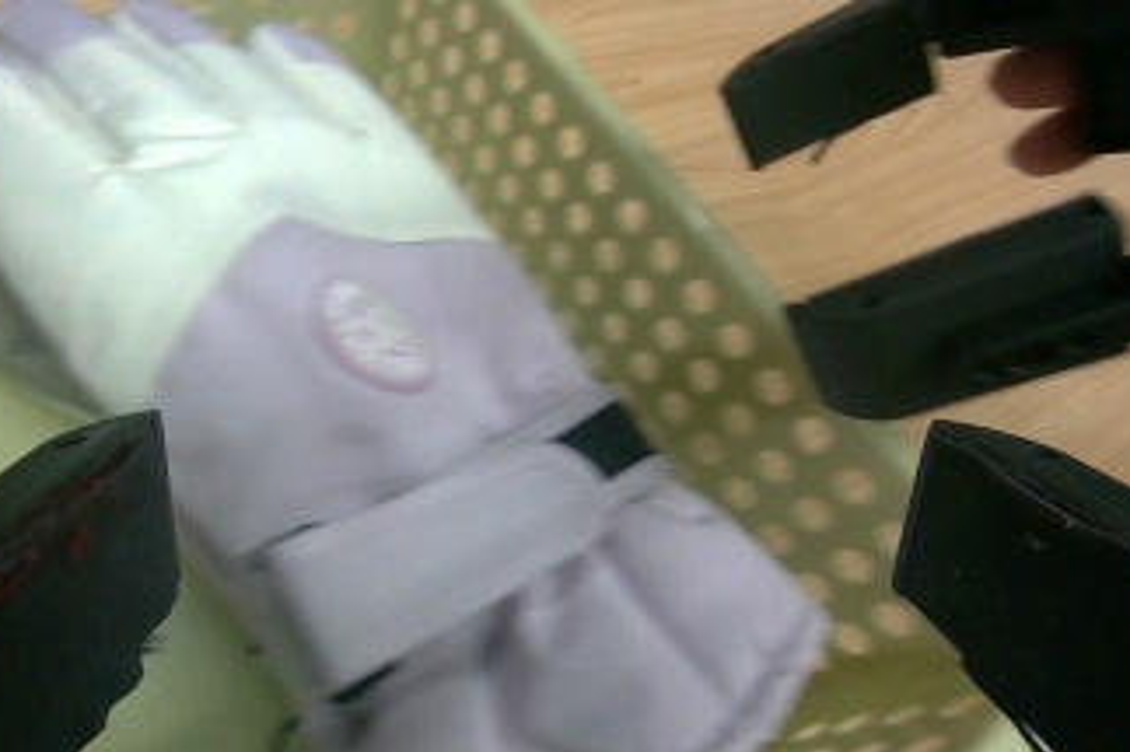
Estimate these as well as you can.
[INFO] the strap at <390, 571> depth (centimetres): 14
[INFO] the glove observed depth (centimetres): 15
